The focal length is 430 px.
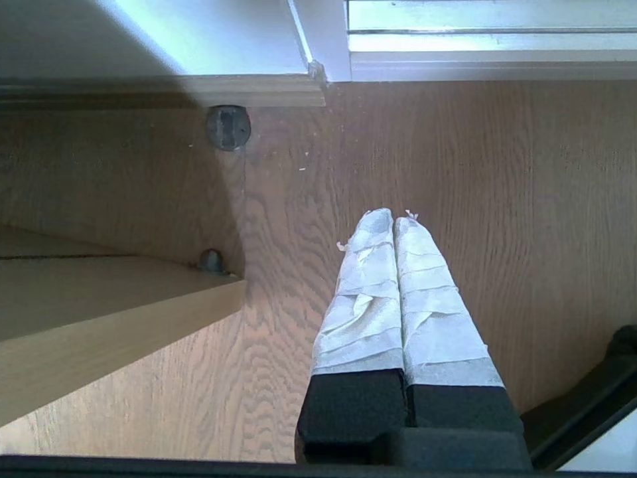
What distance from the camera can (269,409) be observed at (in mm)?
591

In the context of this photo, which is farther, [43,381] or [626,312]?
[626,312]

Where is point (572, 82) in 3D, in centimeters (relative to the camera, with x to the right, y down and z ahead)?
(34.3, -21.1, 56.2)

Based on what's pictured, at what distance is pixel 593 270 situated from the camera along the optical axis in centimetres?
55.4

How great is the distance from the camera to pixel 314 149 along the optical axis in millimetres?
596

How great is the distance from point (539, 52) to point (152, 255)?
0.566 m

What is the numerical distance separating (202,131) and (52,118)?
0.215m

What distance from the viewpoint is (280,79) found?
54.6cm

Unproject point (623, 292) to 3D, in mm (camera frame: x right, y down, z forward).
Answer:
(407, 71, 549)

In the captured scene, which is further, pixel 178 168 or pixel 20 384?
pixel 178 168

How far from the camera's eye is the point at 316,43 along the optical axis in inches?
18.70

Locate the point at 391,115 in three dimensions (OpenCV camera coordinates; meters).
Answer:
(0.100, -0.168, 0.586)

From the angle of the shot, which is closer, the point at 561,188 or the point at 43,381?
the point at 43,381

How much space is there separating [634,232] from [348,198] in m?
0.385

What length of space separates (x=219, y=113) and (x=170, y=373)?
36.1 centimetres

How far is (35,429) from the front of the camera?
2.051 feet

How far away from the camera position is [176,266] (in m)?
0.553

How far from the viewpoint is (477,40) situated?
0.516 m

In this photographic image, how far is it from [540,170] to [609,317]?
8.55 inches

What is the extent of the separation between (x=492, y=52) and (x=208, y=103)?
0.372 metres

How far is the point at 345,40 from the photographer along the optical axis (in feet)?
1.579
